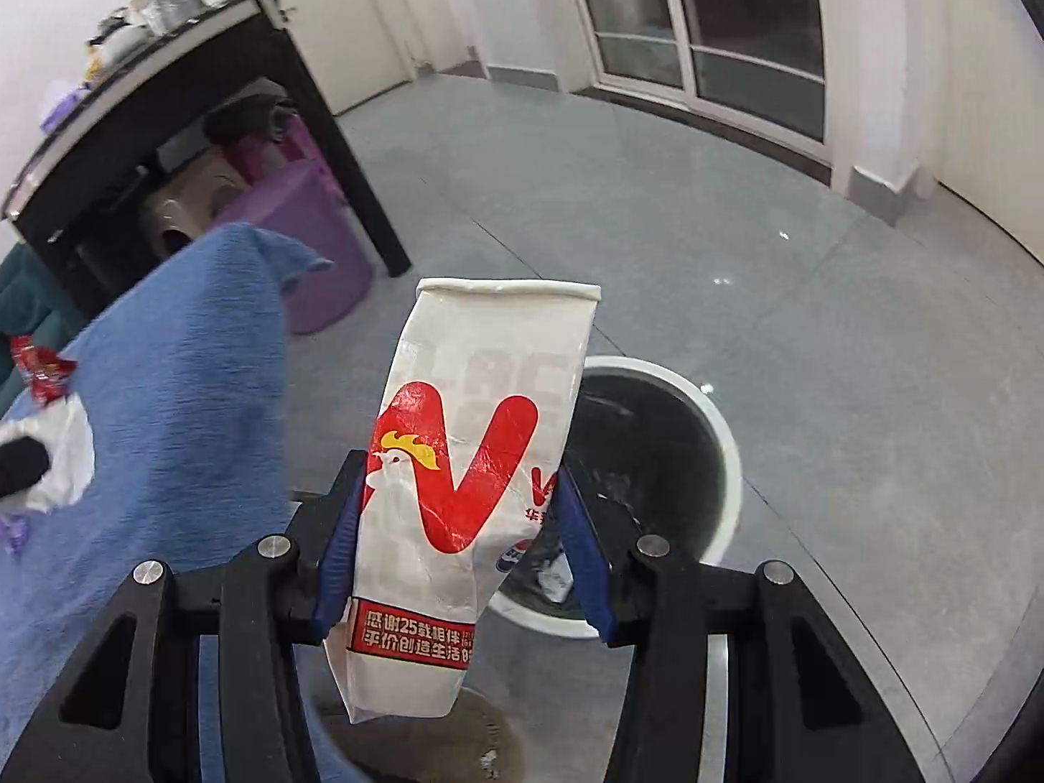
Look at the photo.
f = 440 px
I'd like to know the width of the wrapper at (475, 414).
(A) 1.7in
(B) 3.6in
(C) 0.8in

A

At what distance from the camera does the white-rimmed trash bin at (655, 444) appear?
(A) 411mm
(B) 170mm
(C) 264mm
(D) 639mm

A

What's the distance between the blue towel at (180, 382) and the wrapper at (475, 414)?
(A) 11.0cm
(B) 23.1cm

B

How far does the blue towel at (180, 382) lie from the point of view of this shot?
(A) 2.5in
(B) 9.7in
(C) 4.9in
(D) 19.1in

B

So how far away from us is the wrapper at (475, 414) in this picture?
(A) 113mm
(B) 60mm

A

